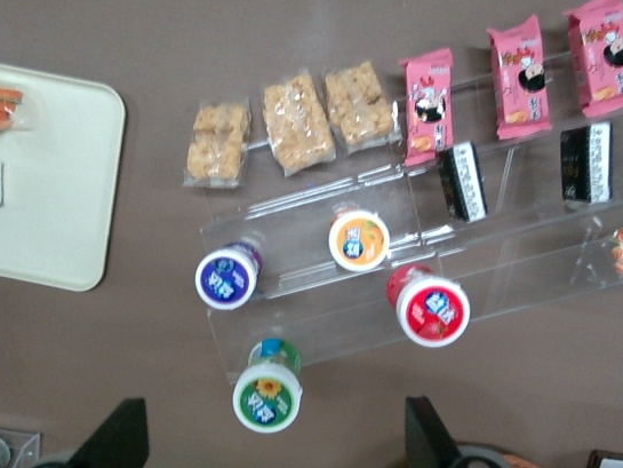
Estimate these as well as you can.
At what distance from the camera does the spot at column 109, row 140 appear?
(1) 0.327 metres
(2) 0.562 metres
2
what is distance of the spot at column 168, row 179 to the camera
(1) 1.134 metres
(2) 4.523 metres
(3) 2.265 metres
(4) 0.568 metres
4
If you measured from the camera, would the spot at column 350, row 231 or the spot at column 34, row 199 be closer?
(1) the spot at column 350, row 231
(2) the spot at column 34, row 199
1
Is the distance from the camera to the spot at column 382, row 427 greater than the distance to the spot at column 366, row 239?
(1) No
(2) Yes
2
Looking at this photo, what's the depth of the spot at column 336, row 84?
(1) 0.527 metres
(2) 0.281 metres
1
